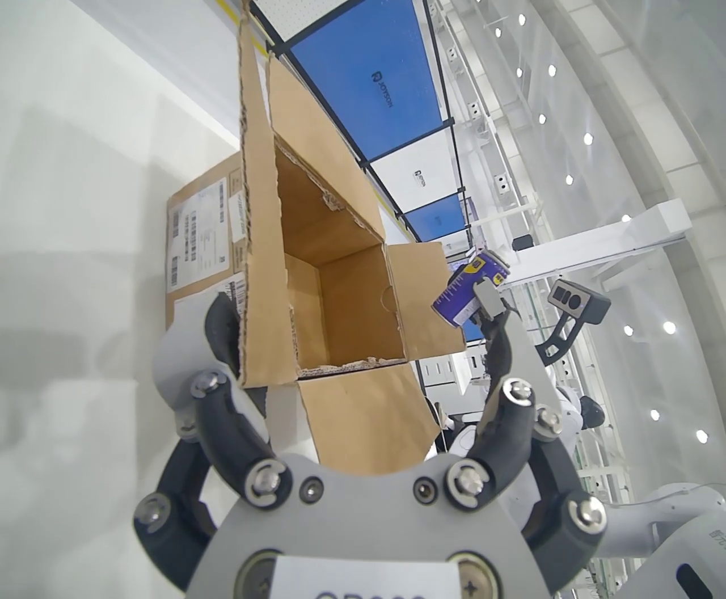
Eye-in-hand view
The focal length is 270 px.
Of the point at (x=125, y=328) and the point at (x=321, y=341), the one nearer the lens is the point at (x=125, y=328).
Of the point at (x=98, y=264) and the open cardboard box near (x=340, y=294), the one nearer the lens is the point at (x=98, y=264).
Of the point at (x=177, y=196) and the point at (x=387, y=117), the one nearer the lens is the point at (x=177, y=196).
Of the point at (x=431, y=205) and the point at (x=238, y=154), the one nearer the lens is the point at (x=238, y=154).
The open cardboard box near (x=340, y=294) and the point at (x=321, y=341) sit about 9.7 cm from each other.
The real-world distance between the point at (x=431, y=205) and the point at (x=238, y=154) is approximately 426.3 cm.
